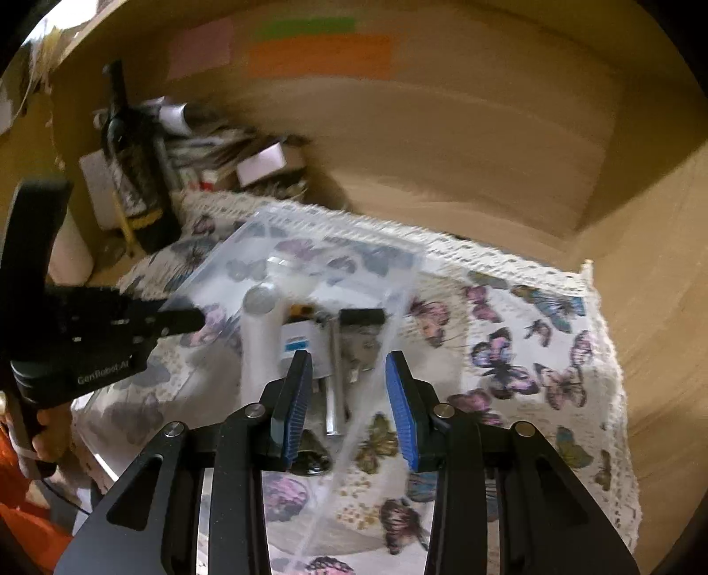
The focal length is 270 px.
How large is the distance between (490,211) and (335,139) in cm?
24.6

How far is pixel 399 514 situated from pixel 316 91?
1.512 ft

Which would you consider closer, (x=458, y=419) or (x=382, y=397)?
(x=458, y=419)

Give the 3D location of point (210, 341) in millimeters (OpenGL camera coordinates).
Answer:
(-127, -45, -231)

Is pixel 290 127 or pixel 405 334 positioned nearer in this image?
pixel 405 334

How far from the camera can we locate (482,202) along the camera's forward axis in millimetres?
341

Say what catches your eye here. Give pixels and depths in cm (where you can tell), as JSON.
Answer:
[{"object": "dark perforated ball", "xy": [312, 456], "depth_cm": 16.1}, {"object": "cloth", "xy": [620, 398]}]

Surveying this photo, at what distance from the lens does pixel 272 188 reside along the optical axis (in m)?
0.332

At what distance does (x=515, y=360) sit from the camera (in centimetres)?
22.9

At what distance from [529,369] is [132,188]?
50.5 cm

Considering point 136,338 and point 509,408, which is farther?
point 509,408

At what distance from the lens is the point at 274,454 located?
60 mm

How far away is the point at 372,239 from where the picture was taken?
1.072 ft

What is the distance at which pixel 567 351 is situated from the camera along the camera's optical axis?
231 millimetres

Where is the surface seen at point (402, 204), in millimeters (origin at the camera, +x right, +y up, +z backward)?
(82, 132, -385)

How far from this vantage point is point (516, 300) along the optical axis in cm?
28.3

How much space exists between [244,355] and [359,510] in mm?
145

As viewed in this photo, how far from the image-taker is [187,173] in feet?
0.995
